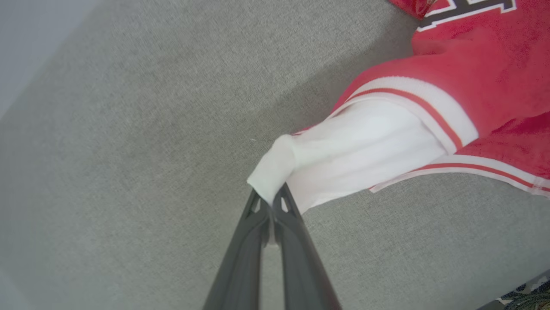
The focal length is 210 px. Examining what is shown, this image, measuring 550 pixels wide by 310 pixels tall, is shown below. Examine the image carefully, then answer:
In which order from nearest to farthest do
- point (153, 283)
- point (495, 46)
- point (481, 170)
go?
point (495, 46) → point (481, 170) → point (153, 283)

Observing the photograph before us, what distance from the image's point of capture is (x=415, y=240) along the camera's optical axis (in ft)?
0.61

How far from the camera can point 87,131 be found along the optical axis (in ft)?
0.71

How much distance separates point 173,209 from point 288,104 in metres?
0.15

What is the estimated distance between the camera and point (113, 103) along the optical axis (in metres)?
0.21

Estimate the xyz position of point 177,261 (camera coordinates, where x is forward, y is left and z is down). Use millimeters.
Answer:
(208, 95, 111)

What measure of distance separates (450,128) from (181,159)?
206mm

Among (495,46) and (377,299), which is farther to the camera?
(377,299)

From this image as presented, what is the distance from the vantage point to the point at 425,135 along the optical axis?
121 millimetres

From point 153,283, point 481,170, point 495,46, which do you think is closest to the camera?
point 495,46

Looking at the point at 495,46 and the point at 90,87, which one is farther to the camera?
the point at 90,87

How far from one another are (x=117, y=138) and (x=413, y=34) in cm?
28.7

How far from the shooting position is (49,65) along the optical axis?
0.738ft

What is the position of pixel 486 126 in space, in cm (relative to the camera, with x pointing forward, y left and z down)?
(12.7, -13.3, -1.5)

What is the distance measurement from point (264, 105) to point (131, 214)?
0.566 ft

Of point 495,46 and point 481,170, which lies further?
point 481,170

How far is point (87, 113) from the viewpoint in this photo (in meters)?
0.22

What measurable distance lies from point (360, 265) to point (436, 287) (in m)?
0.08

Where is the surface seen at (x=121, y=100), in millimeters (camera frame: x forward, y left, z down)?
(209, 152, -50)

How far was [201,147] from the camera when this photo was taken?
0.20 m

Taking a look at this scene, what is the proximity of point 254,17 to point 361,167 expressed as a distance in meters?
0.16

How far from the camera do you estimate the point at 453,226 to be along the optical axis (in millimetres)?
181

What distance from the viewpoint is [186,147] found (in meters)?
0.20
